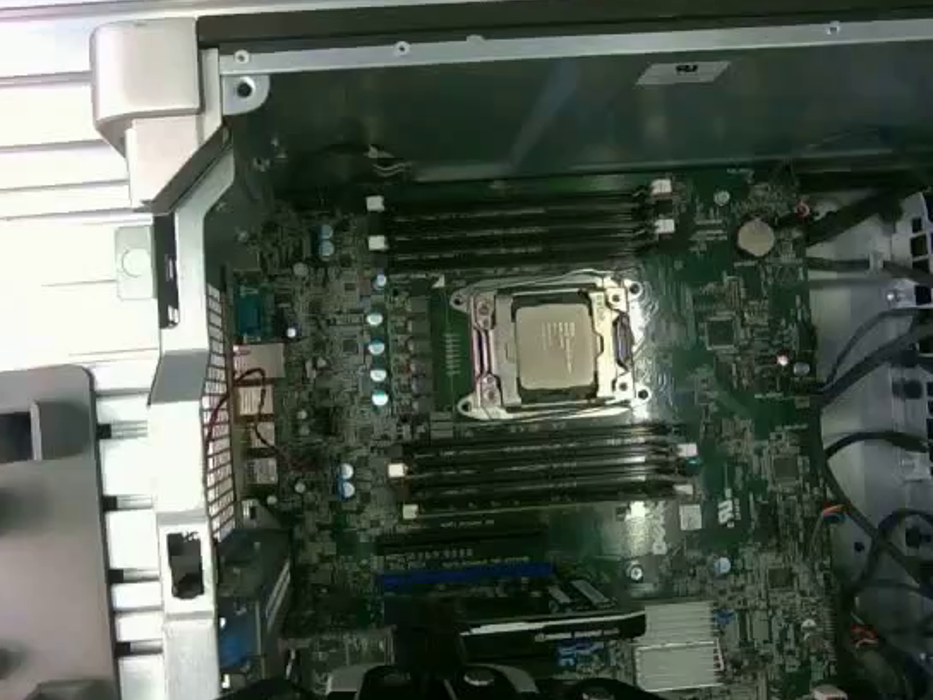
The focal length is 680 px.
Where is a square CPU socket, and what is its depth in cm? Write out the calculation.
Location: (558, 345)
Edge pixels: (556, 304), (556, 390)
Size in pixels = 390 - 304 = 86 px
Physical size: about 4.4 cm
Distance = focal length * physical size / size in pixels = 680 * 4.4 / 86 = 34.8 cm
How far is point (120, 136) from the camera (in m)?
0.219
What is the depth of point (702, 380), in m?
0.359
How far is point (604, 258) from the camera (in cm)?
35.8
